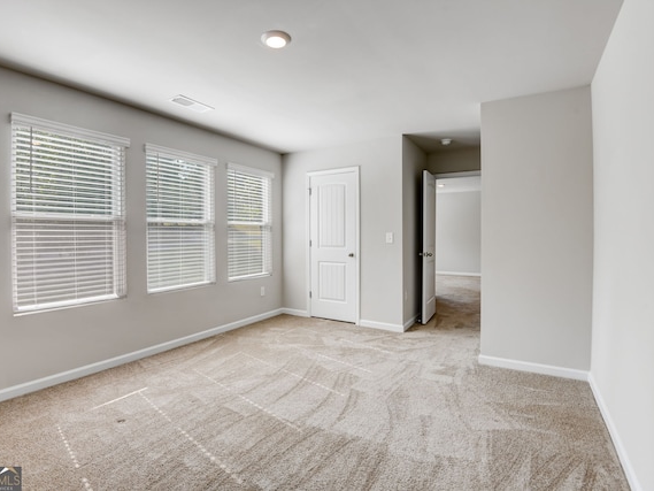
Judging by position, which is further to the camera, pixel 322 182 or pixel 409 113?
pixel 322 182

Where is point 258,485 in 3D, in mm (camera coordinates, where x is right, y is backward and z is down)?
(-345, -1707, 1195)

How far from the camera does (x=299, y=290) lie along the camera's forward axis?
5305mm

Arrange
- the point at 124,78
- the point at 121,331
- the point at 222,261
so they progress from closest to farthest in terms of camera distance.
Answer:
1. the point at 124,78
2. the point at 121,331
3. the point at 222,261

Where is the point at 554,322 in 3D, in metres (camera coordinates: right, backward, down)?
(2.00, -3.10, 0.68)

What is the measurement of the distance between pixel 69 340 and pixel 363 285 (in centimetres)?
328

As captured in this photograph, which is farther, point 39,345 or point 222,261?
point 222,261

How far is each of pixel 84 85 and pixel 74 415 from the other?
258 cm

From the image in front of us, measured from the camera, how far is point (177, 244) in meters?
3.82

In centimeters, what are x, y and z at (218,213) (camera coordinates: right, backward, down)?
(-136, -429, -40)

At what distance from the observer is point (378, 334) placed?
4379mm

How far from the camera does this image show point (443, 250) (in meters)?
11.0

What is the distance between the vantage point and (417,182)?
4.99 metres

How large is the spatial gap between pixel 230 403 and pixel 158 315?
1.53 m

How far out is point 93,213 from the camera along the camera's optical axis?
3.04 metres

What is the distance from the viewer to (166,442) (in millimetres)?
2059

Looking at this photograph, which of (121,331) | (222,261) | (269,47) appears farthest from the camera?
(222,261)

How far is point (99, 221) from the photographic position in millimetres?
3091

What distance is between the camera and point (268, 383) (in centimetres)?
291

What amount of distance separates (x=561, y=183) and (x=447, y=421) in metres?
2.21

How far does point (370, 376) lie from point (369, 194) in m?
2.43

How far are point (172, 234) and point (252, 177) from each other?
1521mm
